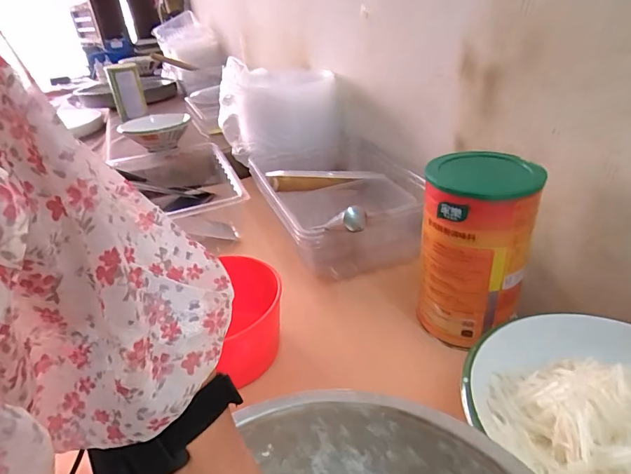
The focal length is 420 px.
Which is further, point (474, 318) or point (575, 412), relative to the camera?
point (474, 318)

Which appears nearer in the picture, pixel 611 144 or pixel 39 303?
pixel 39 303

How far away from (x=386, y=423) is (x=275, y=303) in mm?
202

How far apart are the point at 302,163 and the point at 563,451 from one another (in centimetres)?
74.4

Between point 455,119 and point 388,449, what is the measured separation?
0.52m

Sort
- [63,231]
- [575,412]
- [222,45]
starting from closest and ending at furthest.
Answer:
1. [63,231]
2. [575,412]
3. [222,45]

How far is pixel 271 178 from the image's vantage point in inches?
30.48

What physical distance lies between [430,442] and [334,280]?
1.193ft

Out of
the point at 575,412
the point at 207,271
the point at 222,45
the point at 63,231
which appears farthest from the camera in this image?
the point at 222,45

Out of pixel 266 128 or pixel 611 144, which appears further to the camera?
pixel 266 128

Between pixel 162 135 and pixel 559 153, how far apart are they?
93.7 centimetres

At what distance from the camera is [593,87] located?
446 mm

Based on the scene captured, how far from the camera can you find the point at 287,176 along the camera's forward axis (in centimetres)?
76.9

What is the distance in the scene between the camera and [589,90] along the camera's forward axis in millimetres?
450

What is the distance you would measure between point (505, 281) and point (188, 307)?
0.38 meters

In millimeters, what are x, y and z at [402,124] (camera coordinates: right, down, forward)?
(172, -223, 827)

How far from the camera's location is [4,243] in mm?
113

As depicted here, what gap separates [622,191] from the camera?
46.6 centimetres

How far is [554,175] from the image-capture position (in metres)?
0.52

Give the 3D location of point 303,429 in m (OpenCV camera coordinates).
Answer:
(-0.010, 0.174, 0.376)

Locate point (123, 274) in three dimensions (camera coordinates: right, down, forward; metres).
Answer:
(-0.089, 0.017, 0.193)

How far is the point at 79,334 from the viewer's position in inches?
8.82

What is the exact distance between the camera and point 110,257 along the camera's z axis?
0.618ft
